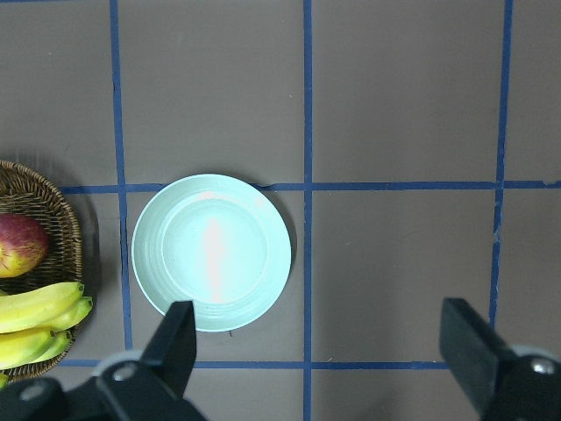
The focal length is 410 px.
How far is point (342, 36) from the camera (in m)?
0.498
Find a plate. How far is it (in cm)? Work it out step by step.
Location: (211, 243)
Opposite edges: (139, 218), (284, 285)
Size in pixels = sqrt((284 - 139)^2 + (285 - 218)^2) = 160 px
True size: about 19.8 cm
Distance from the camera = focal length * true size / size in pixels = 410 * 19.8 / 160 = 50.7 cm
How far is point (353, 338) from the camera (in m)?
0.537
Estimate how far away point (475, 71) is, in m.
0.498
